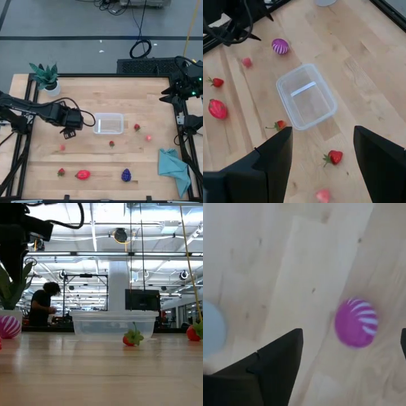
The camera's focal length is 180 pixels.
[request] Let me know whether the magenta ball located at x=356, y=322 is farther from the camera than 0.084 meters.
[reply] yes
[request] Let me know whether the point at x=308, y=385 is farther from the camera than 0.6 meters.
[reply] no
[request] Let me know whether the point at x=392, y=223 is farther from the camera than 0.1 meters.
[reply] yes
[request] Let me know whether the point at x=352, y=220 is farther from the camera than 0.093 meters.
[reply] yes
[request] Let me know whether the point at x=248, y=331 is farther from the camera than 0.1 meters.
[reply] yes
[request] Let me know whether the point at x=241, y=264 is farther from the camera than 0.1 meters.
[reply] yes
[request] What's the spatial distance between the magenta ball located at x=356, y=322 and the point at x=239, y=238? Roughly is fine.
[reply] about 0.21 meters
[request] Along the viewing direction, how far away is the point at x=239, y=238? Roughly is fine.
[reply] about 0.28 meters
